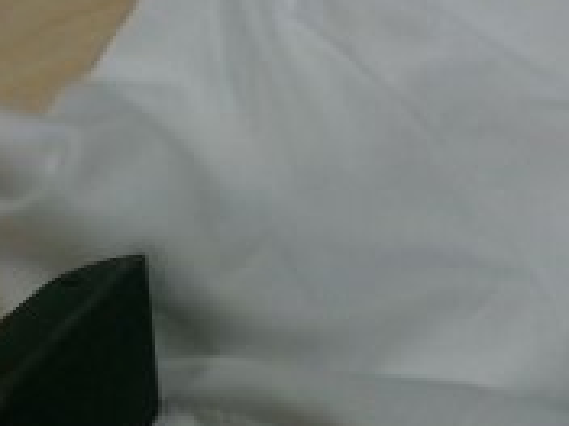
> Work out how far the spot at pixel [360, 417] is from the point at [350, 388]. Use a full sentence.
Measured in 3D, the distance from the spot at pixel [360, 417] to the point at [350, 388] is 0.4 cm.
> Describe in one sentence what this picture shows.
A blurry close-up of rumpled white fabric lying on a light wood-coloured surface, with a dark angular gripper part at the lower left.
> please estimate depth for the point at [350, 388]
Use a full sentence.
The point at [350, 388] lies at roughly 9.1 cm from the camera.
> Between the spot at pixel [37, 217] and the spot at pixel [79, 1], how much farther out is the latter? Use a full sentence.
Measured from the camera, the spot at pixel [79, 1] sits behind the spot at pixel [37, 217] by 4.5 cm.
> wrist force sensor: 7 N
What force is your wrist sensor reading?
7 N
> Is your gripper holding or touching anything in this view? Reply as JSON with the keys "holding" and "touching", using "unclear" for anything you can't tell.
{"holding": "unclear", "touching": "unclear"}
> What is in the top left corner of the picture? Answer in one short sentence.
It is a light brown surface that looks like wood.
